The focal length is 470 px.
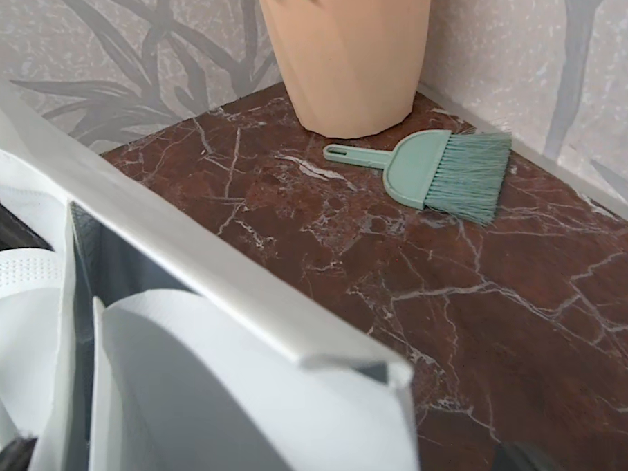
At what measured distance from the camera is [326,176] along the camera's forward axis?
1.741 feet

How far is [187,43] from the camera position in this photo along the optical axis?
0.677 m

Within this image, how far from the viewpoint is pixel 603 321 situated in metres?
0.373

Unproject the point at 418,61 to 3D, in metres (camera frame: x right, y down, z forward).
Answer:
(0.118, -0.188, 0.539)

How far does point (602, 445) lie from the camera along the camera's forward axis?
0.317 metres

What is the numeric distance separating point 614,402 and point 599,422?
18mm

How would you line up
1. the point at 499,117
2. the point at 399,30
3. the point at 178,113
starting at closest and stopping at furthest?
the point at 399,30 → the point at 499,117 → the point at 178,113

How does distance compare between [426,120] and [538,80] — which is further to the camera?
[426,120]

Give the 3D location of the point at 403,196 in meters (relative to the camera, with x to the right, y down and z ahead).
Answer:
(0.087, -0.039, 0.481)

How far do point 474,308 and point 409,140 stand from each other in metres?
0.219

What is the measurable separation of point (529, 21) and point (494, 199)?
0.594 ft

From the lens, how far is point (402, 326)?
0.389m

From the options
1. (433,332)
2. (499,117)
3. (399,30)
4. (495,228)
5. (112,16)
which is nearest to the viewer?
(433,332)

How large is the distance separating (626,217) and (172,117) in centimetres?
60.4

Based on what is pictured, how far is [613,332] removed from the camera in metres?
0.366

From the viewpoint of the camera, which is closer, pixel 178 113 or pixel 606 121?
pixel 606 121

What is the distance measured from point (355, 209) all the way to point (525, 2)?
259mm

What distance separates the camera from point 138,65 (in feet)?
2.170

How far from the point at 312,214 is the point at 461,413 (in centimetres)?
22.5

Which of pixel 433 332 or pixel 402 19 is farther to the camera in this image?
pixel 402 19

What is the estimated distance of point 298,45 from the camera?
19.19 inches

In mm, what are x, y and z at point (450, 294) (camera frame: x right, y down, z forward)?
(110, 44, 404)

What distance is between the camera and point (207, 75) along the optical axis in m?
0.717
